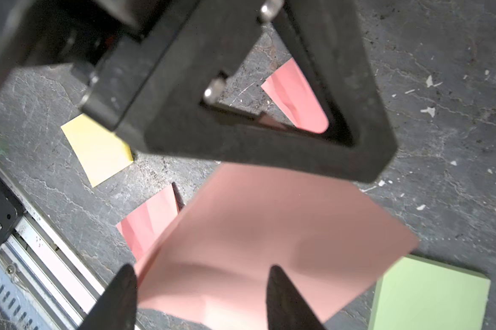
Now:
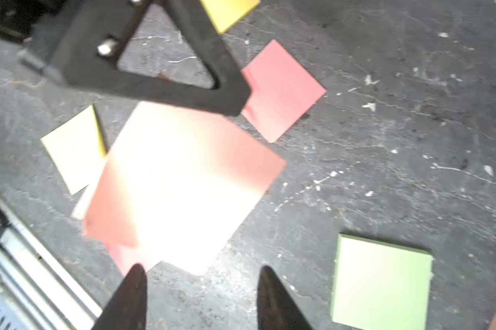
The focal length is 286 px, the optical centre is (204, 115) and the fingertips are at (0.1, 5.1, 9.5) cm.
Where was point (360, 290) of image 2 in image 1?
[403, 309]
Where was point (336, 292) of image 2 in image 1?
[376, 309]
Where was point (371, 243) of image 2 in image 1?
[418, 261]
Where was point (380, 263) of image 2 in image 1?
[427, 282]
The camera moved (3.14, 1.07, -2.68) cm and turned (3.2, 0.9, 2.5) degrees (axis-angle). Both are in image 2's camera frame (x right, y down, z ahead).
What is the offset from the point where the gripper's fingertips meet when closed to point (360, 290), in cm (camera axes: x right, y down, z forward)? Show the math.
Match in image 1: (403, 309)
Lens distortion: small
Without the rotation = (403, 309) rotated by (-3.2, -0.9, -2.5) degrees = (413, 322)
Parallax in x = 413 − 360 = 53 px
Pixels from centre = 413 − 204 = 209 px
Depth = (focal length × move right − pixels from centre × move ahead) ÷ parallax = (286 × 3.14 − 209 × (-2.68)) ÷ 53 = (898.04 − (-560.12)) ÷ 53 = 1458.16 ÷ 53 = 27.5 cm
Right of the camera ≈ 15.1 cm
Down from the camera ≈ 15.8 cm
Offset = (right, down, depth) − fingertips = (15.1, 15.8, 27.5) − (0.1, 5.1, 9.5) = (15.0, 10.7, 18.0) cm
If I closed now, would that point be between the fingertips? no
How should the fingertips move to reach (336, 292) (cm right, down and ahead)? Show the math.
Match in image 1: (376, 309)
Lens distortion: small
Without the rotation = (376, 309) rotated by (-3.2, -0.9, -2.5) degrees = (386, 323)
Parallax in x = 386 − 336 = 50 px
Pixels from centre = 386 − 204 = 182 px
Depth = (focal length × move right − pixels from centre × move ahead) ÷ parallax = (286 × 3.14 − 182 × (-2.68)) ÷ 50 = (898.04 − (-487.76)) ÷ 50 = 1385.8 ÷ 50 = 27.7 cm
Right of the camera ≈ 12.9 cm
Down from the camera ≈ 16.0 cm
Offset = (right, down, depth) − fingertips = (12.9, 16.0, 27.7) − (0.1, 5.1, 9.5) = (12.8, 10.9, 18.2) cm
If I closed now, would that point be between the fingertips? no
